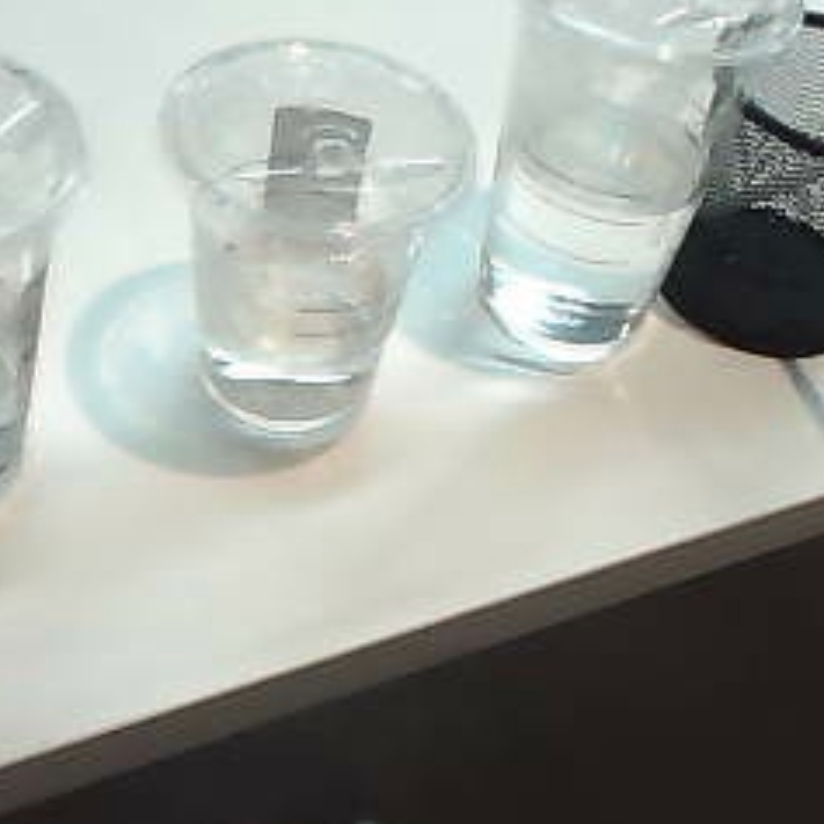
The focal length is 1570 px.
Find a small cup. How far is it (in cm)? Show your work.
Position in the image: (314, 151)
Endpoints: (206, 379), (358, 50)
Size in pixels = √((358 - 206)² + (379 - 50)²) = 362 px
Physical size ≈ 11.7 cm
Distance = focal length · physical size / size in pixels = 1570 · 11.7 / 362 = 50.7 cm
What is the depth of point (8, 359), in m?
0.445
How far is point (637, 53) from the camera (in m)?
0.472
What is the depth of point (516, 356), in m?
0.571
